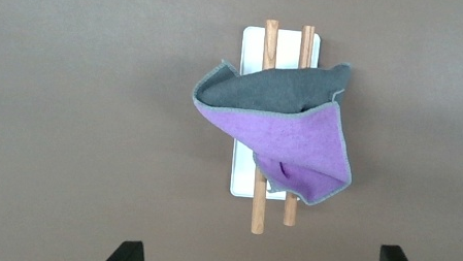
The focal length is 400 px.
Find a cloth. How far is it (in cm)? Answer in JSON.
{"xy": [278, 111], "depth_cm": 41.5}
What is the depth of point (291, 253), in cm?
60.3
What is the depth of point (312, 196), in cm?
47.0
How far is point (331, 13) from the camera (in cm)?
56.2
